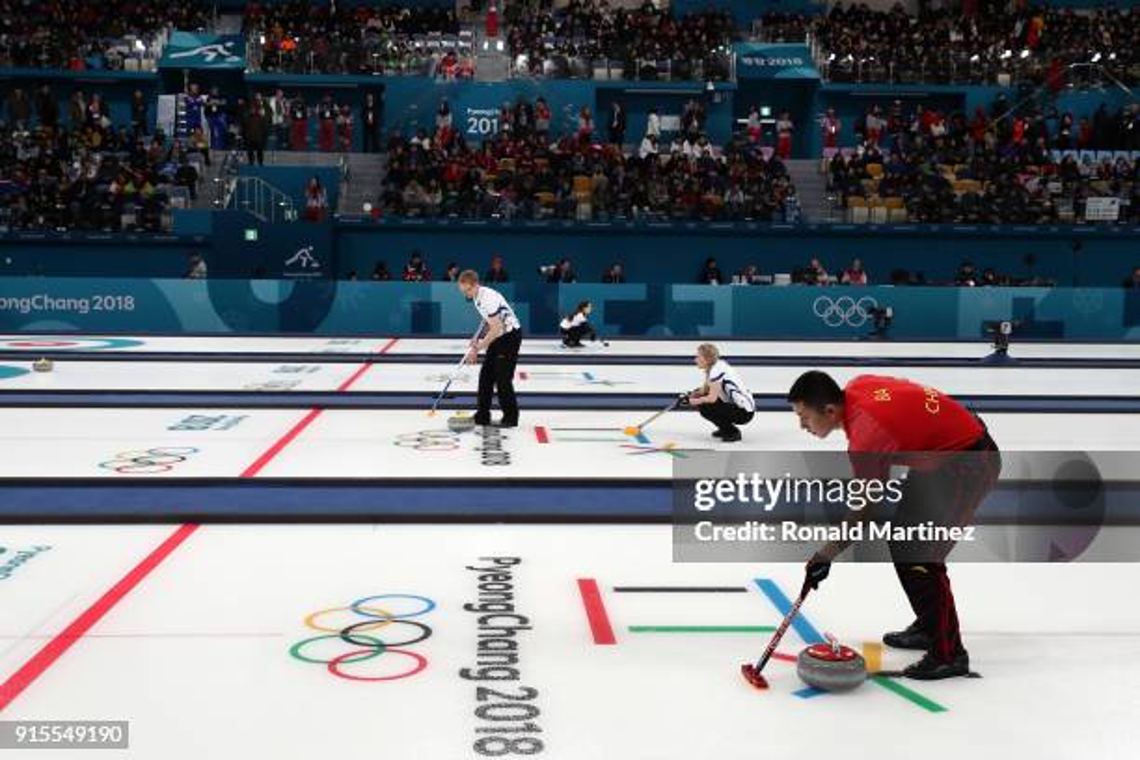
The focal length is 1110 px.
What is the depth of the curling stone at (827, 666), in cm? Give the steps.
Endpoints: (796, 667), (866, 667)
True size ≈ 27.8 cm
Size in the image = 866 - 796 = 70 px
Distance from the camera = focal length · true size / size in the image = 1110 · 27.8 / 70 = 440.8 cm
